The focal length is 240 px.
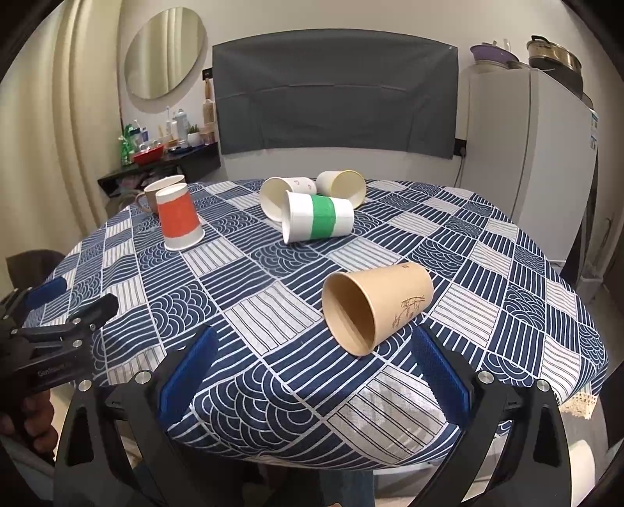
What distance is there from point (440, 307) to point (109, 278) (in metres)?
0.454

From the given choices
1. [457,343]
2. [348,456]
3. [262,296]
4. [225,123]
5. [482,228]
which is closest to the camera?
[348,456]

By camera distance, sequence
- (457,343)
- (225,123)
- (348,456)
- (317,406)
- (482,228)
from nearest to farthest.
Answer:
(348,456), (317,406), (457,343), (482,228), (225,123)

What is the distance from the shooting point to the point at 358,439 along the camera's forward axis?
129mm

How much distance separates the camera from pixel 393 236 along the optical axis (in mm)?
350

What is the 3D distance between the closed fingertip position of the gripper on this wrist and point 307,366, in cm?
7.4

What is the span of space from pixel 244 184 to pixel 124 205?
75.1cm

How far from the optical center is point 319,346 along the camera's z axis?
200 millimetres

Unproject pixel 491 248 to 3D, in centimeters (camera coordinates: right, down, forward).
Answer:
(30.7, -1.9, 32.4)

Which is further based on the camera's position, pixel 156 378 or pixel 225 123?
pixel 225 123

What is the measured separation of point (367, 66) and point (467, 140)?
594 mm

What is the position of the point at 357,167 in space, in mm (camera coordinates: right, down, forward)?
(220, -436, 1054)

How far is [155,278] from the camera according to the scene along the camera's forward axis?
0.903 feet

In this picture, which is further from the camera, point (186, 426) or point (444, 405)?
point (186, 426)

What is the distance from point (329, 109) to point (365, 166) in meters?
0.319

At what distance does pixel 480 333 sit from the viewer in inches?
7.60

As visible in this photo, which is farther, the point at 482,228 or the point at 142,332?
the point at 482,228

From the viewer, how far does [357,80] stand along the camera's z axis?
82.5 centimetres

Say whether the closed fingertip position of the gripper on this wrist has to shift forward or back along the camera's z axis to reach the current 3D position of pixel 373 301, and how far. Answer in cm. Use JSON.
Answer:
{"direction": "forward", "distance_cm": 3.3}

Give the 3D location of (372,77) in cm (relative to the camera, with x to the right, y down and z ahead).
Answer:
(27.1, -80.5, 80.5)

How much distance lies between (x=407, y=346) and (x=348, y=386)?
68mm

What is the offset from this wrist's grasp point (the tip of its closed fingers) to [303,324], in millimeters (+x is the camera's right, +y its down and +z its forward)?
(-8, 24, 92)

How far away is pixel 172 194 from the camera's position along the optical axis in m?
0.297

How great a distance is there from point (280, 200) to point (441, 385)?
36.4 centimetres

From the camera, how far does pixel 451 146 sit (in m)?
0.925

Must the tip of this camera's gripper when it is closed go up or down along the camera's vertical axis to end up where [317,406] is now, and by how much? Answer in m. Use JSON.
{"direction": "down", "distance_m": 0.069}

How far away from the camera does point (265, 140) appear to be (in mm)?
1029
